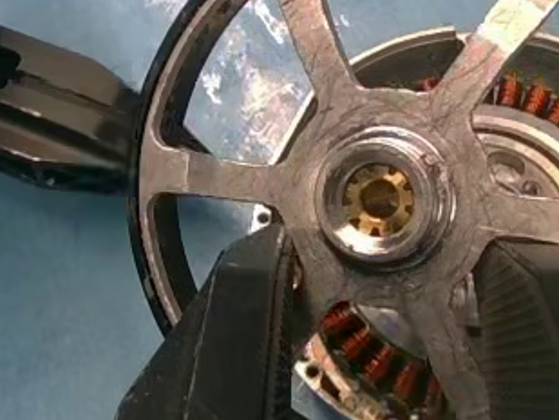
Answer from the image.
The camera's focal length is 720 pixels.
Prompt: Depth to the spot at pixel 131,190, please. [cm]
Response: 10.8 centimetres

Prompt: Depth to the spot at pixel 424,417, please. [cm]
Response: 12.6 centimetres

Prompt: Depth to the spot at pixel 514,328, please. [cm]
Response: 7.9 centimetres

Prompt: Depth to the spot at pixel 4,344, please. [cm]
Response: 19.4 centimetres

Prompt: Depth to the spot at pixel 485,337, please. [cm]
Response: 8.9 centimetres

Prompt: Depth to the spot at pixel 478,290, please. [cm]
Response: 9.2 centimetres

